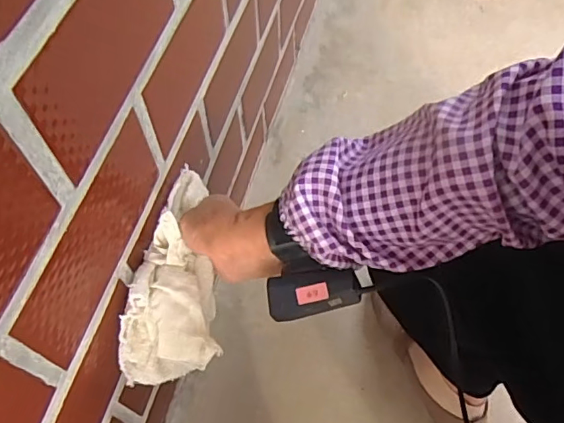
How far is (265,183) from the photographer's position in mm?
884

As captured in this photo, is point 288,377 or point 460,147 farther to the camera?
point 288,377

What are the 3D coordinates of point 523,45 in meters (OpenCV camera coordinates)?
(0.526, -0.362, 1.118)

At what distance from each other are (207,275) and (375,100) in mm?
615

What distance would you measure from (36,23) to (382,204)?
235mm

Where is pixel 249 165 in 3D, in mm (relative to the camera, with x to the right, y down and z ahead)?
(-55, -78, 868)

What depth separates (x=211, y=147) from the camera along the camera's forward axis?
25.51 inches

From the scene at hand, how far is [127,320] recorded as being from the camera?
45.2cm

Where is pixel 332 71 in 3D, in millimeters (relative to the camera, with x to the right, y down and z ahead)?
(102, -282, 1035)

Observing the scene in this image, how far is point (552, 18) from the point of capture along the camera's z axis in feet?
3.750

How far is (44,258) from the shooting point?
35.1cm

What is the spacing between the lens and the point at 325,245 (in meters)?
0.355

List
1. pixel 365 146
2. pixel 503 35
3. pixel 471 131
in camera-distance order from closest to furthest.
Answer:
pixel 471 131 → pixel 365 146 → pixel 503 35

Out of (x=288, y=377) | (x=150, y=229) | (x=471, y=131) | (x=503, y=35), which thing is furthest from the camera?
(x=503, y=35)

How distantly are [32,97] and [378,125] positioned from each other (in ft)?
2.094

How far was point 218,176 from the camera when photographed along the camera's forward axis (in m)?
0.751

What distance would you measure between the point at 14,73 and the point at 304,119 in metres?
0.728

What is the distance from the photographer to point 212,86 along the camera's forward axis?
23.94 inches

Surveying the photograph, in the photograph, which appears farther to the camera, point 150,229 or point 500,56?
point 500,56

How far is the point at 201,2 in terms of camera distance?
541mm

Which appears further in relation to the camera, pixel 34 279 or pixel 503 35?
pixel 503 35

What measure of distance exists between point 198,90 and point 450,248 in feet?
1.106

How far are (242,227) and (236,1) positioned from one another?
369 mm
